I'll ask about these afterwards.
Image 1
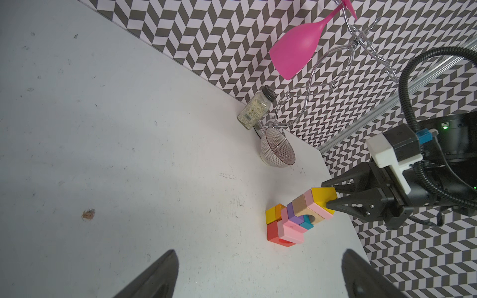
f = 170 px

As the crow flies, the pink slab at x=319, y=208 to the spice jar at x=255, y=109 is 28 cm.
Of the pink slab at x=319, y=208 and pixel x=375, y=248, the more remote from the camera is pixel x=375, y=248.
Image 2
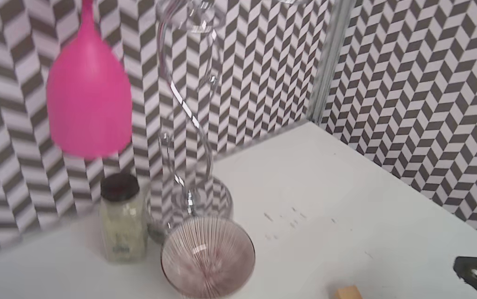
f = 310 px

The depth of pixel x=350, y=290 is 40 cm.
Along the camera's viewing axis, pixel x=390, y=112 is 70 cm out.
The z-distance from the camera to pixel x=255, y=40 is 61 cm.
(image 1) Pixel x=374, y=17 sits 47 cm from the camera.
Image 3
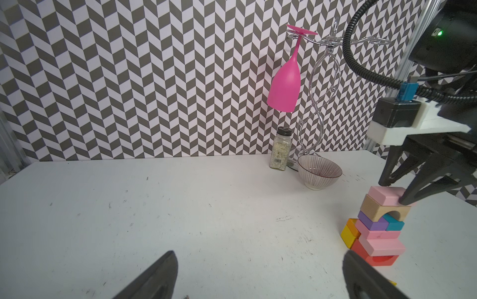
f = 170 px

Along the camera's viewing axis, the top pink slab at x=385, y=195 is 25 cm out.
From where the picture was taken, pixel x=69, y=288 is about 20 cm away.
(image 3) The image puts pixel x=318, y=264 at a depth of 27 cm.
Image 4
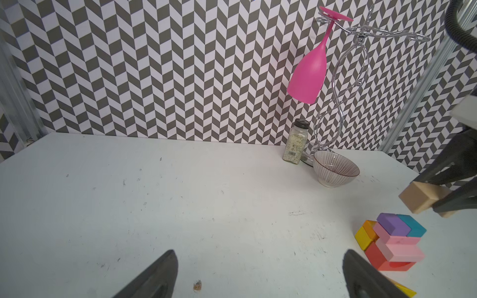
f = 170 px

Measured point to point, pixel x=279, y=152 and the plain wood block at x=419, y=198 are 36 cm apart.
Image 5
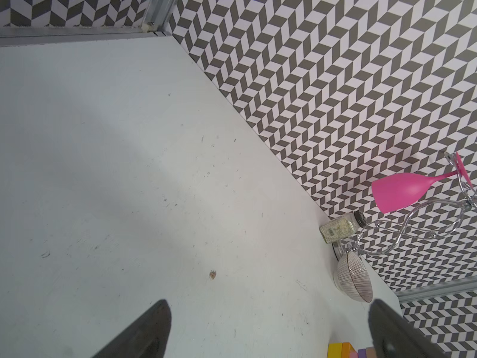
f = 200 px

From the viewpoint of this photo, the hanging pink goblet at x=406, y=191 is 40 cm away.
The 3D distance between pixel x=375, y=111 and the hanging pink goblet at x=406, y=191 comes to 19 cm.
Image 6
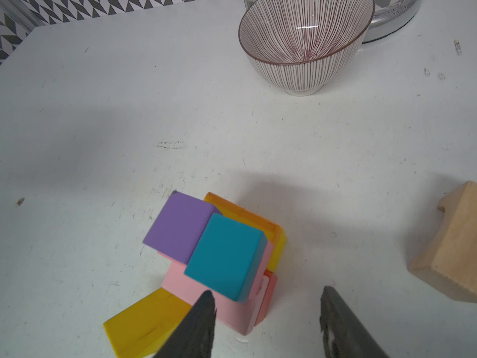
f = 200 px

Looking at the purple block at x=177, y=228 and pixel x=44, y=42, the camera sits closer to the purple block at x=177, y=228.
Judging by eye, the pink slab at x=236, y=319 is 10 cm from the camera.
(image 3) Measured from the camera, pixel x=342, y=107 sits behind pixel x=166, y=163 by 23 cm.
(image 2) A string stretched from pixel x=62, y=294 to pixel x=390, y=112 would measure 69 cm.
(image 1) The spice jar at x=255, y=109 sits 45 cm from the camera.
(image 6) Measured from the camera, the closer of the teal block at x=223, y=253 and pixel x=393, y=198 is the teal block at x=223, y=253.
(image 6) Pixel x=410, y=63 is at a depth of 19 cm.
